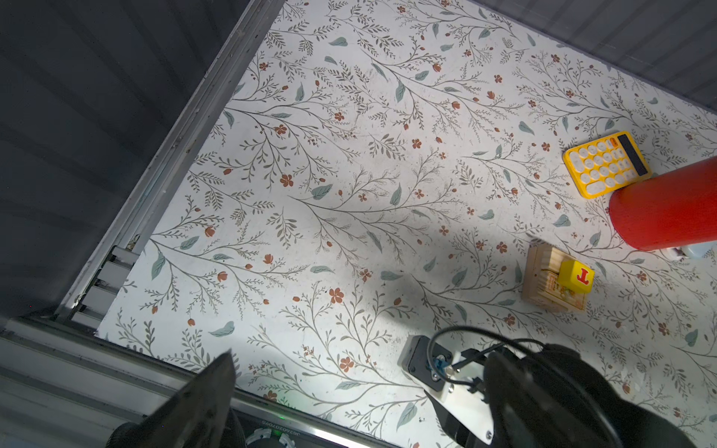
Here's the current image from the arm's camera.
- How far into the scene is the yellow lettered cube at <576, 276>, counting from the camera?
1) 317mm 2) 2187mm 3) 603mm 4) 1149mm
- 1)
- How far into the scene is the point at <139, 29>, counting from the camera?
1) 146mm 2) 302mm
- 2)
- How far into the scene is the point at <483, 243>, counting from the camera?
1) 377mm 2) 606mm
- 1)
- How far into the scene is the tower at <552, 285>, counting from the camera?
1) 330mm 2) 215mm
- 1)
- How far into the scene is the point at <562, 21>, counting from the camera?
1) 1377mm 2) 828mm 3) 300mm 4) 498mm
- 4)
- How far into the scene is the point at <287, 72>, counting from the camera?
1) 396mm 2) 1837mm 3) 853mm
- 1)
